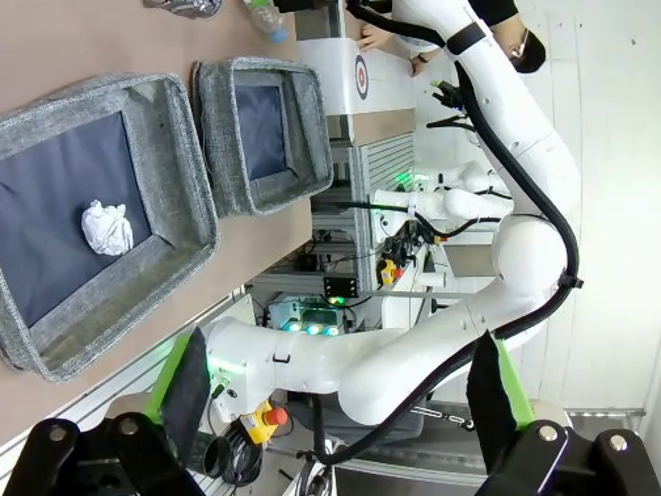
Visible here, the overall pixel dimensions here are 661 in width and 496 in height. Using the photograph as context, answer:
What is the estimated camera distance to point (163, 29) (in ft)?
2.014

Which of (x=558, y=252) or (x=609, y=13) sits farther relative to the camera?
(x=609, y=13)

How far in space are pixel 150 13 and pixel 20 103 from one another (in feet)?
0.853

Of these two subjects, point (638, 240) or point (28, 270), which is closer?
point (28, 270)

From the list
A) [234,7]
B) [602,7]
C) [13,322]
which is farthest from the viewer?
[602,7]

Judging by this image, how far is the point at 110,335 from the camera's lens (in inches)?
18.74

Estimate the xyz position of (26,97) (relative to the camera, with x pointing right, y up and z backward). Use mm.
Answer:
(-325, 160, -421)

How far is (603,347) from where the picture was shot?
2331 mm

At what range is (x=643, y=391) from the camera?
7.681 ft

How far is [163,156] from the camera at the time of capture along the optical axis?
0.591 meters

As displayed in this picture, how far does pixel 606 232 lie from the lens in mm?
2173

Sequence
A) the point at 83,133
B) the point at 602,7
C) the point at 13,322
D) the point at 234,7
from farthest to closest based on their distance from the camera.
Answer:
the point at 602,7 > the point at 234,7 > the point at 83,133 > the point at 13,322

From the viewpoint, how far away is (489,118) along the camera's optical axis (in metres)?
0.580

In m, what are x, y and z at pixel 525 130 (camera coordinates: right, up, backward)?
(0.252, 0.149, -0.567)

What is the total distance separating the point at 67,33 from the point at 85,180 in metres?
0.181

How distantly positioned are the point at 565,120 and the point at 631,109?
369mm

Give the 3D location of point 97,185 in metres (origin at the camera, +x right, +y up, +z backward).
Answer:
(-0.278, 0.073, -0.520)

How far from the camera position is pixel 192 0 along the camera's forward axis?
1.891 feet

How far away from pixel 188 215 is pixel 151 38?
0.849ft

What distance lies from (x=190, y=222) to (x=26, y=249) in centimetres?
23.3

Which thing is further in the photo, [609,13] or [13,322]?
[609,13]

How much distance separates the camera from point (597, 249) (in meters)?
2.210

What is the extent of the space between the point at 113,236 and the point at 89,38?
0.827ft
